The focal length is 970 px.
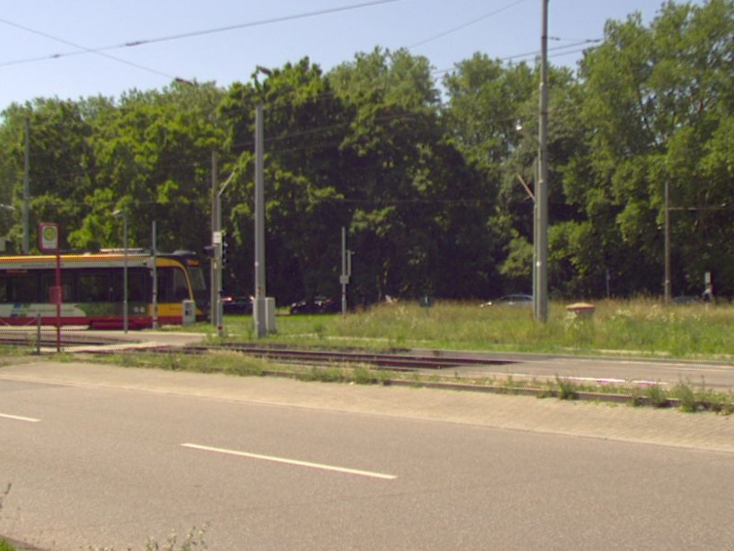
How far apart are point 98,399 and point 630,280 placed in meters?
63.9

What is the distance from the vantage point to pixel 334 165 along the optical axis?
60.1 metres

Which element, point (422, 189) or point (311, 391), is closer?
point (311, 391)

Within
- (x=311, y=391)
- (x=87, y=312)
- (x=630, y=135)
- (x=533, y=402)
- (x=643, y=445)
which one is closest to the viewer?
(x=643, y=445)

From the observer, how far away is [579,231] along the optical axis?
75.3 m

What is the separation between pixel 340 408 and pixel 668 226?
6189 cm

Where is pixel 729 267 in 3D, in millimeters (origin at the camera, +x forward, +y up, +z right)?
(71699, 590, 26583)

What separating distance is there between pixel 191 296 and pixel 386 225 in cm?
1840

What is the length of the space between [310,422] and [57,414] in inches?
148

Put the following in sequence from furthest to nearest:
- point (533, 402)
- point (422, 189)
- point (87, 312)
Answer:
point (422, 189) → point (87, 312) → point (533, 402)

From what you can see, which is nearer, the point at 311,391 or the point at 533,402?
the point at 533,402

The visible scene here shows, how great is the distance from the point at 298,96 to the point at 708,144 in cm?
2914

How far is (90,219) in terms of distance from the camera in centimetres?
6869

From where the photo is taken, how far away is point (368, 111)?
60.7 meters

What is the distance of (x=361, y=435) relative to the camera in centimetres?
1106

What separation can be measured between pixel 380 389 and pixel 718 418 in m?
5.66

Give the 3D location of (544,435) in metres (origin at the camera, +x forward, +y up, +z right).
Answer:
(11.26, -1.79, 2.06)

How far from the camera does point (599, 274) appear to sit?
246 ft

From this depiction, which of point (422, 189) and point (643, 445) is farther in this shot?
point (422, 189)

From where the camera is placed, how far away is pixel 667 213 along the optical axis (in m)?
69.8

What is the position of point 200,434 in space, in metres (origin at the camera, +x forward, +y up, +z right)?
(11.18, -1.79, -1.92)

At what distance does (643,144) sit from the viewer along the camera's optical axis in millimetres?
73938

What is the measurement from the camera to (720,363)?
763 inches
